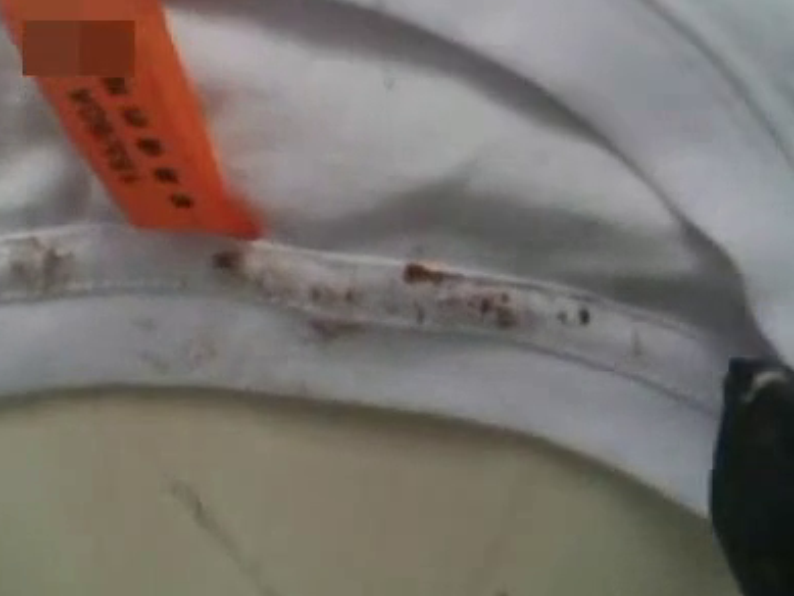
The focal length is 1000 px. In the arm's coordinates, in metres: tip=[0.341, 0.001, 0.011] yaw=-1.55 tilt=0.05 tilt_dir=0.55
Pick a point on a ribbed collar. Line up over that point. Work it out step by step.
Ribbed collar: pixel (341, 331)
Where the gripper would land: (333, 301)
Offset right in the image ≈ 0.001 m
Offset up in the image ≈ -0.005 m
Image right, in the arm's axes = (cos(yaw), sin(yaw)) = (cos(-1.55), sin(-1.55)) = (0.021, -1.000)
Image up, in the arm's axes = (-sin(yaw), cos(yaw)) = (1.000, 0.021)
Move = offset right × image right + offset up × image up = 0.001 × (0.021, -1.000) + (-0.005) × (1.000, 0.021) = (-0.005, -0.001) m
Target = tip + move = (0.341, 0.001) + (-0.005, -0.001) = (0.336, 0.000) m
Length of the move = √((-0.005)² + (-0.001)²) = 0.005 m
Lined up before the move (within 0.02 m)? 0.005 < 0.02, so yes
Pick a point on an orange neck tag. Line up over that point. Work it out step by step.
Orange neck tag: pixel (105, 64)
Where the gripper would land: (333, 301)
Offset right in the image ≈ -0.029 m
Offset up in the image ≈ 0.040 m
Image right, in the arm's axes = (cos(yaw), sin(yaw)) = (cos(-1.55), sin(-1.55)) = (0.021, -1.000)
Image up, in the arm's axes = (-sin(yaw), cos(yaw)) = (1.000, 0.021)
Move = offset right × image right + offset up × image up = -0.029 × (0.021, -1.000) + 0.040 × (1.000, 0.021) = (0.039, 0.030) m
Target = tip + move = (0.341, 0.001) + (0.039, 0.030) = (0.380, 0.031) m
Length of the move = √(0.039² + 0.030²) = 0.049 m
Lined up before the move (within 0.02 m)? 0.049 ≥ 0.02, so no
